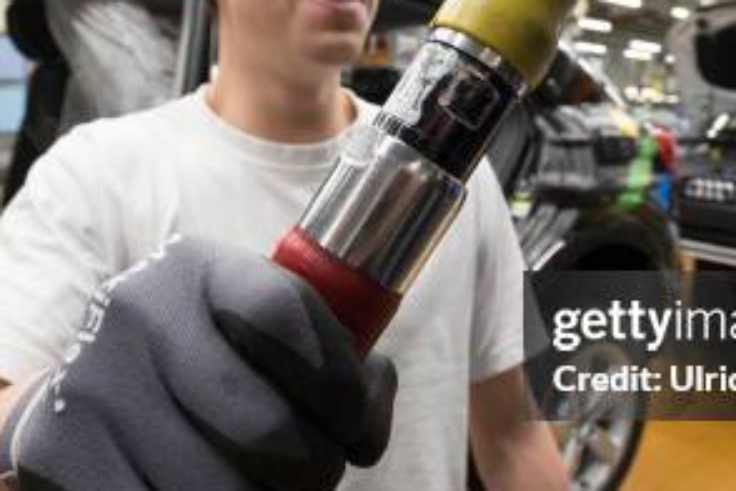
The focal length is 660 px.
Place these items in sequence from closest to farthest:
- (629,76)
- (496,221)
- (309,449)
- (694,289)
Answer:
(309,449)
(694,289)
(496,221)
(629,76)

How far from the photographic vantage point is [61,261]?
0.71 metres

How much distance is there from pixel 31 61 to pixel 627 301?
2385 mm

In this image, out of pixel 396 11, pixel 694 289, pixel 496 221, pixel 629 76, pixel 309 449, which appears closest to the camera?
pixel 309 449

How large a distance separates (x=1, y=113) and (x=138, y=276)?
6564 millimetres

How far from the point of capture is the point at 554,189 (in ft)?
6.13

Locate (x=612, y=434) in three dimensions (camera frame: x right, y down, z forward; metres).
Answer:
(0.74, 0.56, 2.05)

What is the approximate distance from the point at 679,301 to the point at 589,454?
1570 millimetres

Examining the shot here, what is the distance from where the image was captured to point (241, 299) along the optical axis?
1.13 feet

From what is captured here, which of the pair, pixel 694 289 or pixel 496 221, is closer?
pixel 694 289

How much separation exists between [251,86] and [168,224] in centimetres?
21

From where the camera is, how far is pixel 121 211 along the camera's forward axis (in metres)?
0.77

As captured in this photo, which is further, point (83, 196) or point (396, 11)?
point (396, 11)

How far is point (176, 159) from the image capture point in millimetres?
806

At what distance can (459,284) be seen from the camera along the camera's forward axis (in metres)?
0.85

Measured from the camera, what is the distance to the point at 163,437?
367 millimetres

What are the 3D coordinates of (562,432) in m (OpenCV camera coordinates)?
(0.48, 0.45, 1.68)

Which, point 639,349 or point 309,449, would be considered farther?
point 639,349

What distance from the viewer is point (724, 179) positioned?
3.95m

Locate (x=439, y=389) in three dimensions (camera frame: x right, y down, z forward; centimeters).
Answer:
(9, 17, 84)

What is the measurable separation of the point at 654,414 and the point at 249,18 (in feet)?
2.18

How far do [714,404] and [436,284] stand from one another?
0.33m

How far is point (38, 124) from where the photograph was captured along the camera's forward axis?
2.26 m
